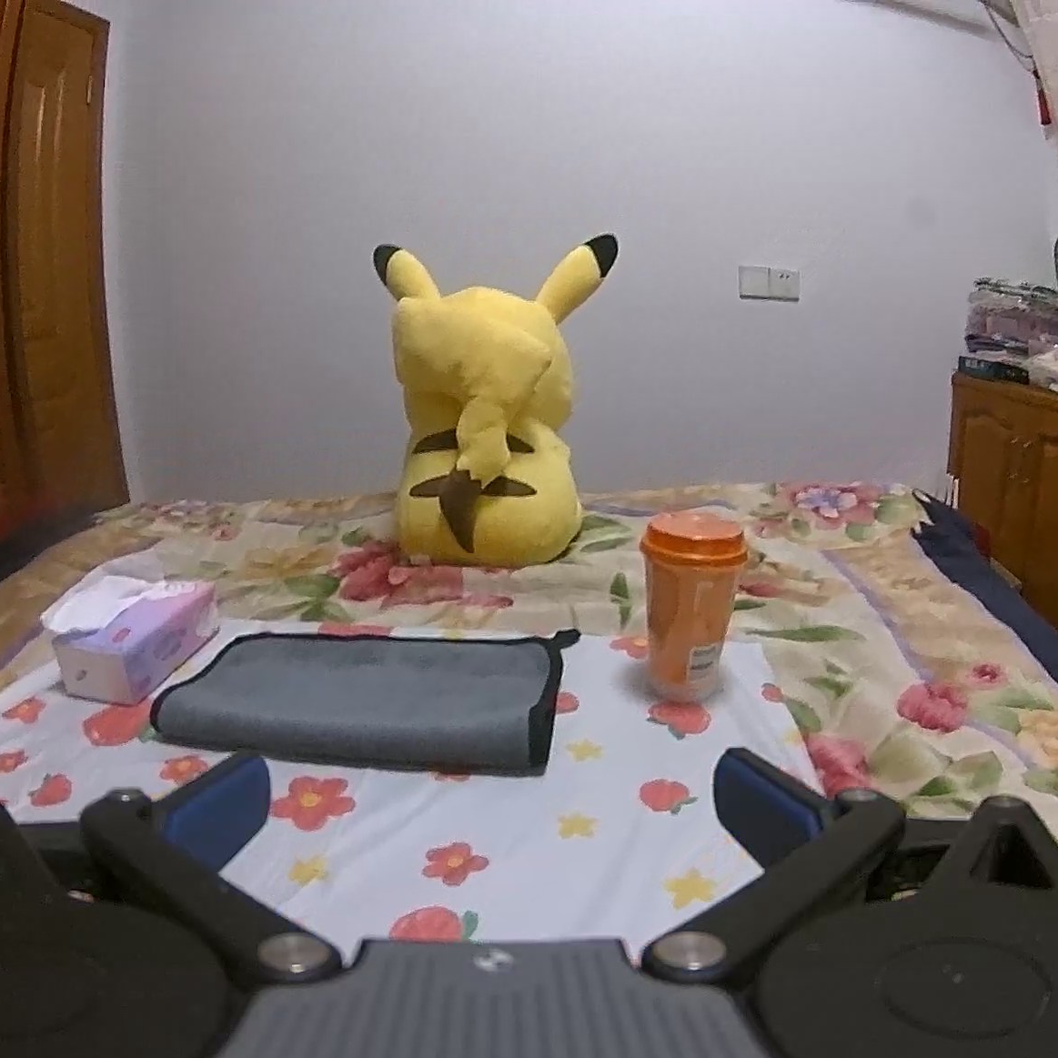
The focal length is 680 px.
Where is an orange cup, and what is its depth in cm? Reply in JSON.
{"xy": [697, 552], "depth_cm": 46.4}
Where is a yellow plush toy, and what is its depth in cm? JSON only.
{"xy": [484, 371], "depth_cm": 74.7}
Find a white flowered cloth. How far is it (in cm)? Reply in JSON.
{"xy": [610, 843], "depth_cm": 36.8}
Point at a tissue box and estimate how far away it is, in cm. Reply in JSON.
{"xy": [115, 662], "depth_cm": 49.7}
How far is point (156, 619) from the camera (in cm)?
54.5
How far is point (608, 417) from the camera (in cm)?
176.2
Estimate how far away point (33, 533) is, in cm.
89.0
